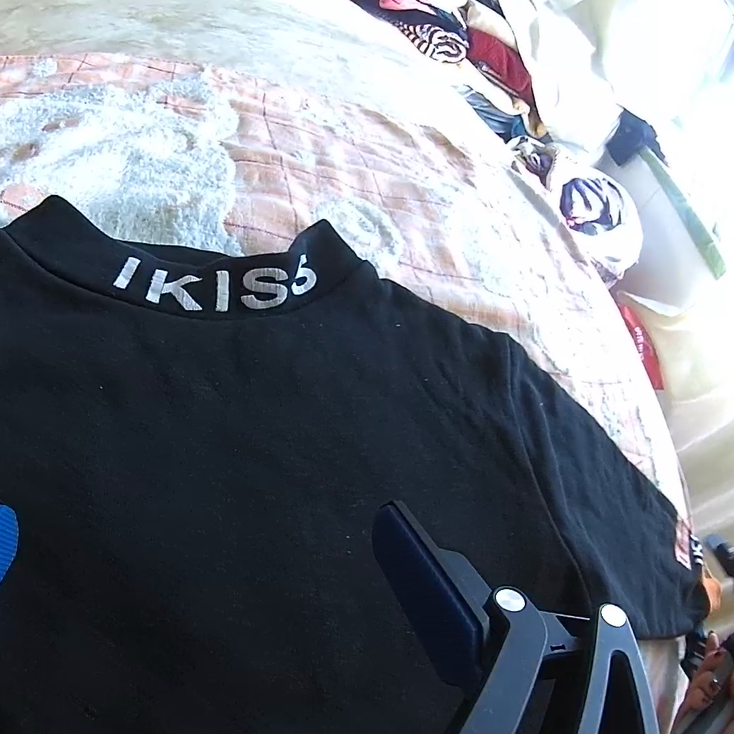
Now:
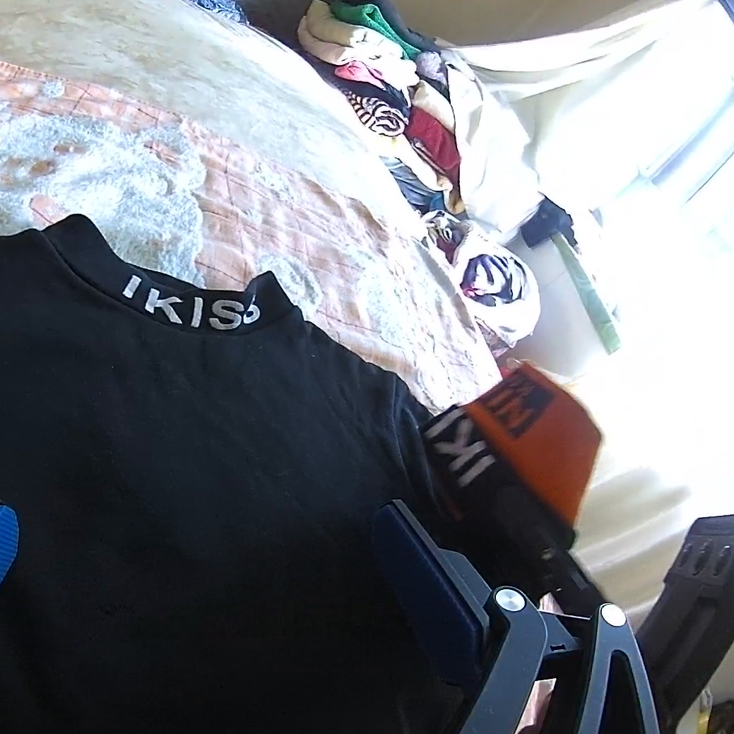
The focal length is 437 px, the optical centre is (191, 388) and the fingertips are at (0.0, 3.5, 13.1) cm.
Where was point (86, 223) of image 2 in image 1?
[61, 206]
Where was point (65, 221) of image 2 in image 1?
[36, 209]
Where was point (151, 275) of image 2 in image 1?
[159, 251]
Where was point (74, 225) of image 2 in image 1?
[46, 211]
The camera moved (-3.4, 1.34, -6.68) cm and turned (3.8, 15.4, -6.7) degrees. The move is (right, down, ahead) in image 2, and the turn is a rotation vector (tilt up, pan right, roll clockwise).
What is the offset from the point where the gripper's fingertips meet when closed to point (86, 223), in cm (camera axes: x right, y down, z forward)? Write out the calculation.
Same point in image 1: (61, 206)
Lens distortion: large, but it has little effect on this depth
With the camera's turn undone = (61, 206) rotated by (-3.8, -15.4, 6.7) degrees = (-51, 198)
Parallax in x = -51 - 86 = -137 px
Pixels from centre = -51 - 191 = -242 px
Depth = (focal length · move right - pixels from centre · move ahead) / parallax = (437 · (-3.4) - (-242) · (-6.68)) / (-137) = (-1485.8 - 1616.56) / (-137) = -3102.36 / (-137) = 22.6 cm
Right of the camera ≈ -5.8 cm
Down from the camera ≈ -9.2 cm
Offset = (right, down, depth) - fingertips = (-5.8, -9.2, 22.6) - (0.0, 3.5, 13.1) = (-5.8, -12.7, 9.5) cm
Is that point where the fingertips would close? no
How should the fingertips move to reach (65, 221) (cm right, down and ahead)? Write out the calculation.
Same point in image 1: (36, 209)
Lens distortion: large, but it has little effect on this depth
With the camera's turn undone = (36, 209) rotated by (-3.8, -15.4, 6.7) degrees = (-82, 194)
Parallax in x = -82 - 65 = -147 px
Pixels from centre = -82 - 191 = -273 px
Depth = (focal length · move right - pixels from centre · move ahead) / parallax = (437 · (-3.4) - (-273) · (-6.68)) / (-147) = (-1485.8 - 1823.64) / (-147) = -3309.44 / (-147) = 22.5 cm
Right of the camera ≈ -7.1 cm
Down from the camera ≈ -9.3 cm
Offset = (right, down, depth) - fingertips = (-7.1, -9.3, 22.5) - (0.0, 3.5, 13.1) = (-7.1, -12.8, 9.4) cm
Is that point where the fingertips would close? no
